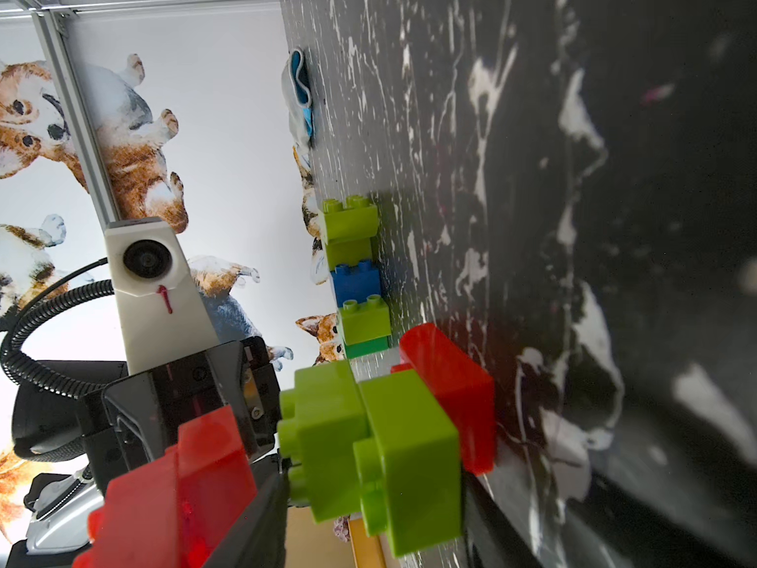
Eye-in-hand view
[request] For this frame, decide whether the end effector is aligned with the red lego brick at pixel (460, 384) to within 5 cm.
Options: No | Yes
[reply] Yes
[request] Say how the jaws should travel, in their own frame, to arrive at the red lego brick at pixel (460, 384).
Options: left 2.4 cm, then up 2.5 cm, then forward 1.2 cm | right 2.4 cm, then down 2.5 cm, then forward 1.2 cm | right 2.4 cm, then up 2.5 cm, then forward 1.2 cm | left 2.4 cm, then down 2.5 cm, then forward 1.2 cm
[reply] right 2.4 cm, then up 2.5 cm, then forward 1.2 cm
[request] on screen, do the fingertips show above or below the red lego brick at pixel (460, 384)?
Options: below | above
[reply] below
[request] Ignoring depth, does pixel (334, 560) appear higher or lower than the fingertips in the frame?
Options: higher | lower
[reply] lower
